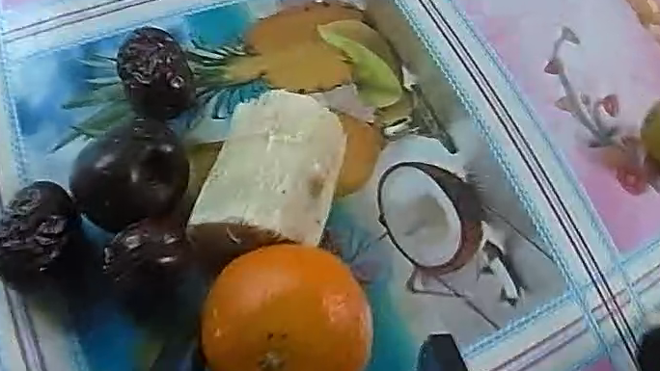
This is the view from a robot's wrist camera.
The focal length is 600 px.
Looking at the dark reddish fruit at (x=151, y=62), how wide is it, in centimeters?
1.8 centimeters

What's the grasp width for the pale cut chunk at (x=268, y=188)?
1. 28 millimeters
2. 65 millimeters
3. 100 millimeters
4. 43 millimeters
1

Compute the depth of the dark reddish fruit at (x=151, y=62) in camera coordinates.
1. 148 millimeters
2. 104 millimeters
1

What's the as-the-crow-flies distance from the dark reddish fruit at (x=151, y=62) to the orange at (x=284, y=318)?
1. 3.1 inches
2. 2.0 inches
1

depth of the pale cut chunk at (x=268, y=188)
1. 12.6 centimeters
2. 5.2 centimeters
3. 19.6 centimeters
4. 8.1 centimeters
1

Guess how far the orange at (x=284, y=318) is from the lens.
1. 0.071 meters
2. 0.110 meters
2

